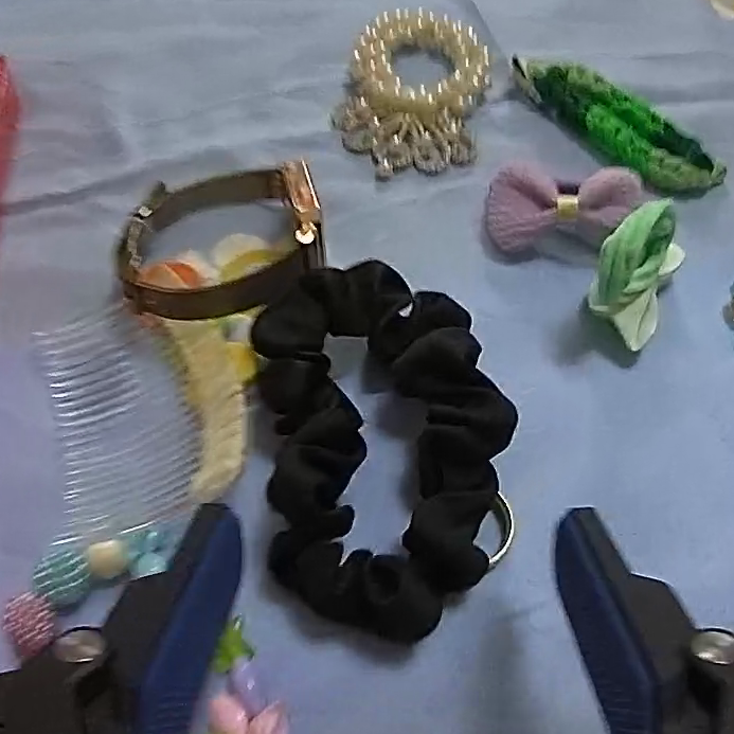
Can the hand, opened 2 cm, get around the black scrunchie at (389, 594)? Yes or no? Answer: No
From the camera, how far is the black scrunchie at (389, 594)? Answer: 0.130 m
